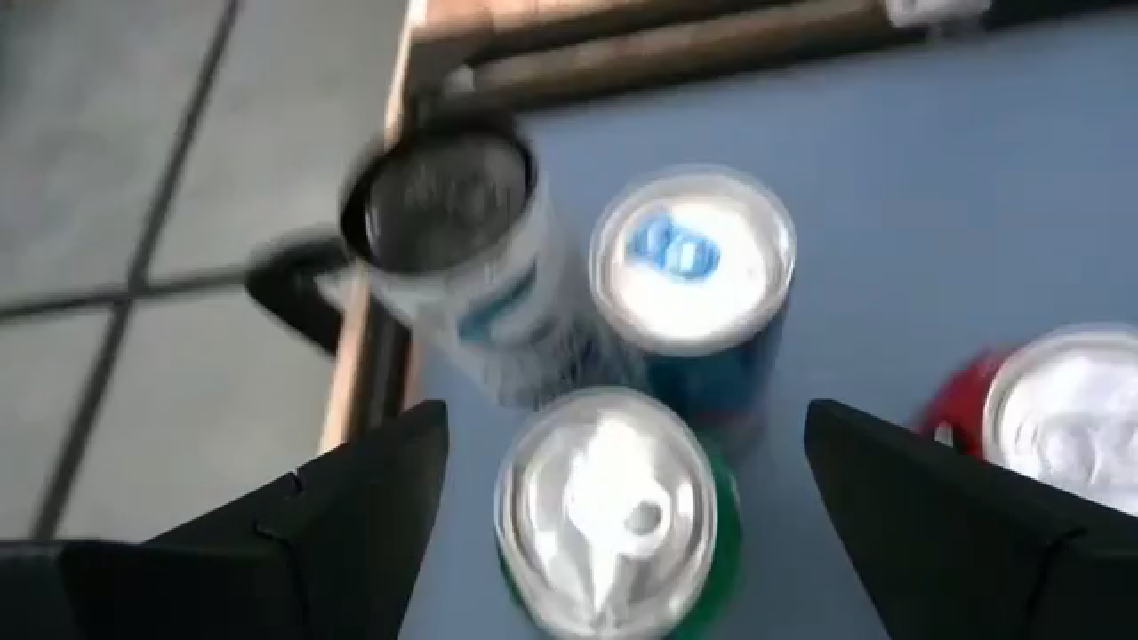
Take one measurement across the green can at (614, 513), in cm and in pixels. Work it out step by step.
Actual size ≈ 5.3 cm
Edge pixels: (493, 513), (717, 513)
Apparent size = 717 − 493 = 224 px
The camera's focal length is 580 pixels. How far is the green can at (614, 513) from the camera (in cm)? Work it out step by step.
Distance = focal length × actual size ÷ apparent size = 580 × 5.3 ÷ 224 = 13.7 cm
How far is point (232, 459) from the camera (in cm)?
119.8
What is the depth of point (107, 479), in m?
1.25
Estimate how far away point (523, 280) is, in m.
0.15
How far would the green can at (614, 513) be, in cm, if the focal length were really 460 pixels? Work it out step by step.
Distance = focal length × actual size ÷ apparent size = 460 × 5.3 ÷ 224 = 10.9 cm
